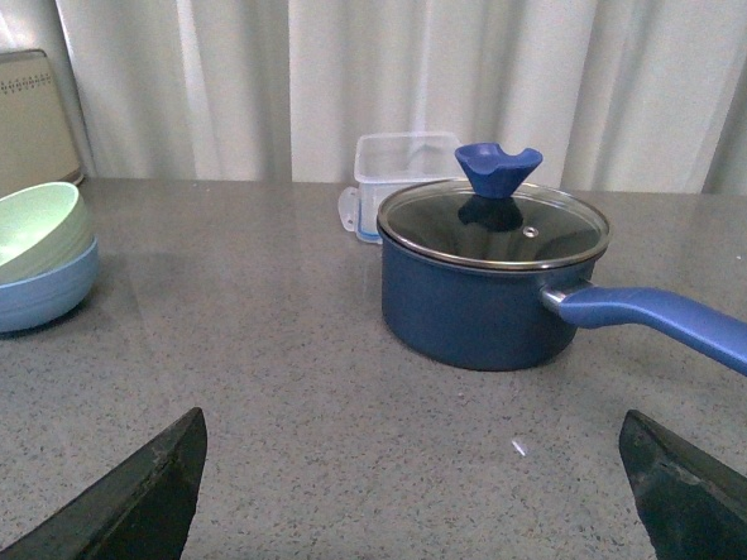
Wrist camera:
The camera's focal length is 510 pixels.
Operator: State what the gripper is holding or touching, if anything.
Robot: The gripper isn't holding or touching anything.
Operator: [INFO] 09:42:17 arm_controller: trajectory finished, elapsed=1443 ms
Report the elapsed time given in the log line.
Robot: 1443 ms
Operator: State whether the blue handle @ column 665, row 324 appears left or right of the gripper.
Robot: right
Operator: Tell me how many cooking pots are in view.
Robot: There is one cooking pot.
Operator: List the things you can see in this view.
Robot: There is a lidded cooking pot, some stacked bowls, a clear plastic container, a beige object at the left edge, a speckled countertop, a pale curtain and two dark gripper fingers.
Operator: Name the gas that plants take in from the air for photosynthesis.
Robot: Carbon dioxide
